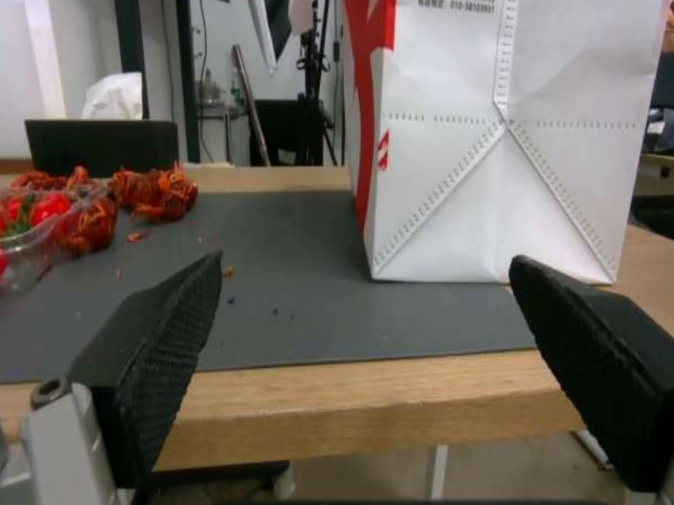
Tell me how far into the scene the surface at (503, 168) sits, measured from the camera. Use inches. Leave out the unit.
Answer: 10.5
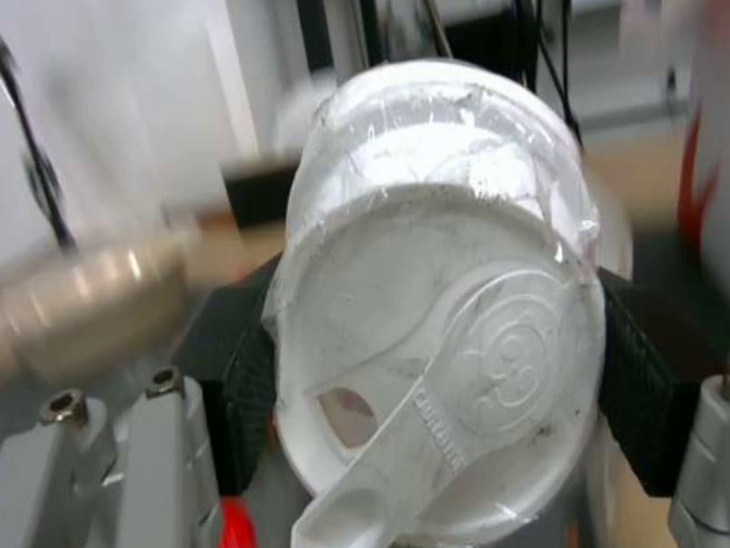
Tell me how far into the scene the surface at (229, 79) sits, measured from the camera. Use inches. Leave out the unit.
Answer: 27.9
